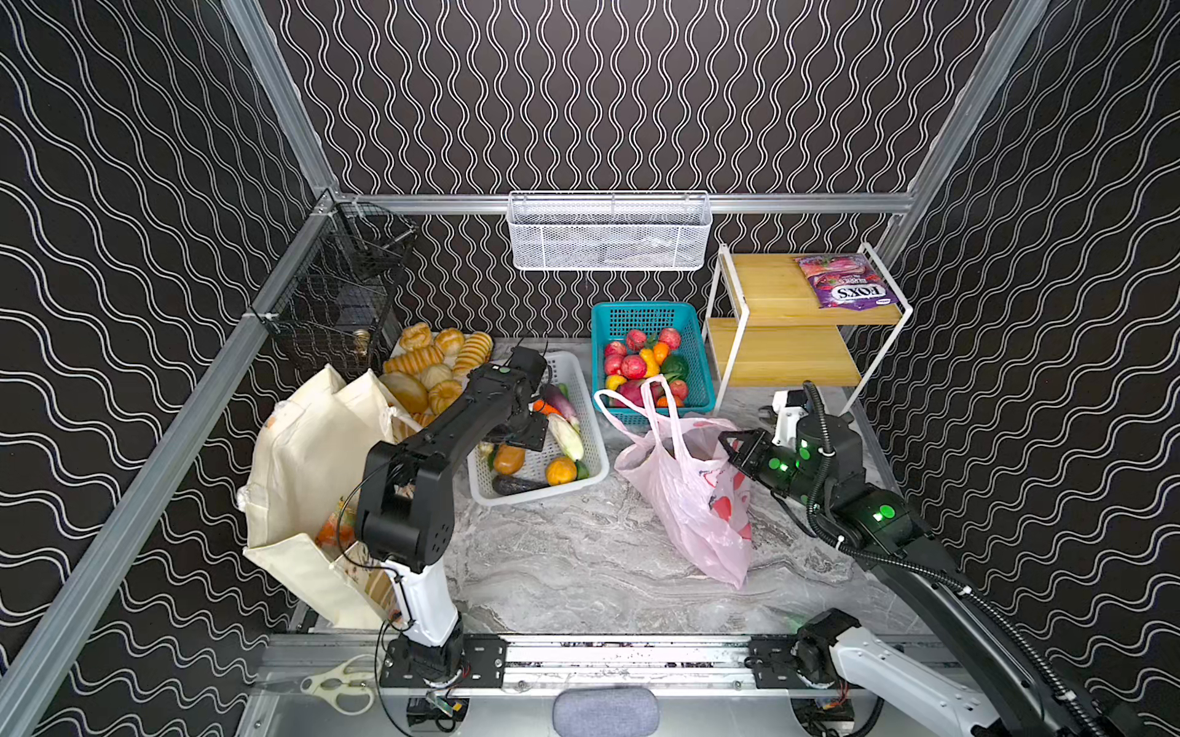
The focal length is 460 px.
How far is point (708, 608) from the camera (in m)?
0.82
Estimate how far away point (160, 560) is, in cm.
57.9
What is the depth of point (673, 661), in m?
0.78
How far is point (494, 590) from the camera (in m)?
0.84
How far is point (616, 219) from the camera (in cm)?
60.3
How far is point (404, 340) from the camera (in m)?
1.17
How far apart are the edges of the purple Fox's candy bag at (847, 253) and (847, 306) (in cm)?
12.7
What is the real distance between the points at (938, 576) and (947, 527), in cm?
53.0
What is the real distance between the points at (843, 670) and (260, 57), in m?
1.28
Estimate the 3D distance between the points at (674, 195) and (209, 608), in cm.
106.8
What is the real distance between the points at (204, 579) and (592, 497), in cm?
62.6
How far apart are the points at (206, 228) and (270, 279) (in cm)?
12.6
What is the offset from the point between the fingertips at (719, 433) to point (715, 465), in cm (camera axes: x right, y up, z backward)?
-1.7, -4.4, 3.6
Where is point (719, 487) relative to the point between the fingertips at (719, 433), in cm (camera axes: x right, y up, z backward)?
1.2, -9.6, -4.4
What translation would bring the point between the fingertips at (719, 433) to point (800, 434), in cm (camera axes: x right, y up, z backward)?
4.2, 1.8, 19.3
